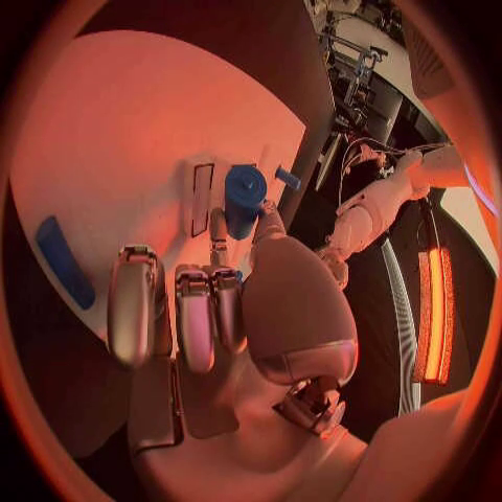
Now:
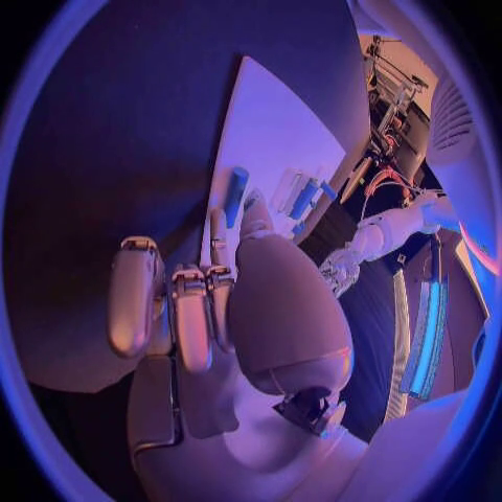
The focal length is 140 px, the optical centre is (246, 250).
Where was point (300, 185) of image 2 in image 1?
[220, 183]
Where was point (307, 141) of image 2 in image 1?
[212, 104]
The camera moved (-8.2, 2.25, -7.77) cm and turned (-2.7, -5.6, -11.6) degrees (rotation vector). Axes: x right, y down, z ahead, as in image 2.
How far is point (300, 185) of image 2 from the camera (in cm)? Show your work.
Same point in image 1: (220, 183)
Lens distortion: too large to triangulate
Estimated depth ≈ 19.2 cm
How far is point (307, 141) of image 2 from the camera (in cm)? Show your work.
Same point in image 1: (212, 104)
Lens distortion: too large to triangulate
Estimated depth ≈ 15.7 cm
